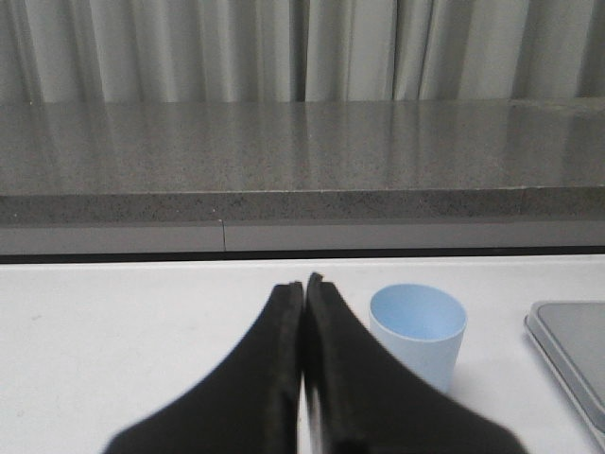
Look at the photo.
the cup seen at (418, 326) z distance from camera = 0.408 m
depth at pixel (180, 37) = 1.101 m
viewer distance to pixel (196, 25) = 1.117 m
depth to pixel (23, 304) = 0.517 m
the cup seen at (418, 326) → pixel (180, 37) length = 0.942 m
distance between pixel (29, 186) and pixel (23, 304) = 0.155 m
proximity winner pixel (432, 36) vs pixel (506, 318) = pixel (506, 318)
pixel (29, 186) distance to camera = 0.588 m
